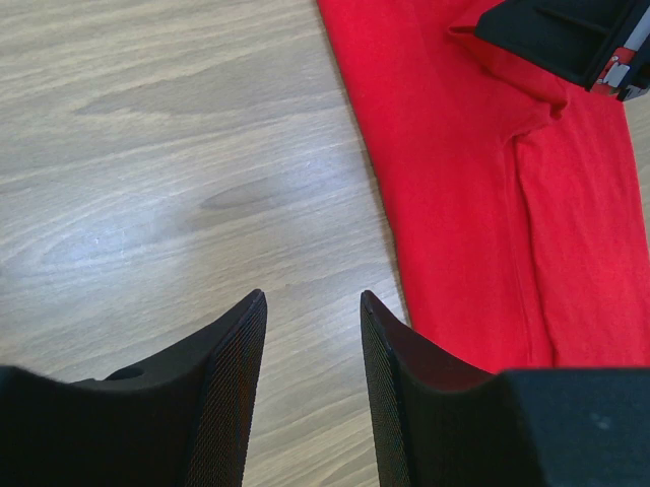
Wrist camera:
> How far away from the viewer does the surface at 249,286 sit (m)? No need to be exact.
The camera is 0.27 m from the surface at 249,286.
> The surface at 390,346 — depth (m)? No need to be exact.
I'd estimate 0.09 m.
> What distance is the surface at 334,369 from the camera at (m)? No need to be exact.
I'd estimate 0.29 m.
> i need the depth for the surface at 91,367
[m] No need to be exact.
0.24 m, roughly.
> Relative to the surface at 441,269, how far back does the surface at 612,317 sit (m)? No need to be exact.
0.05 m.
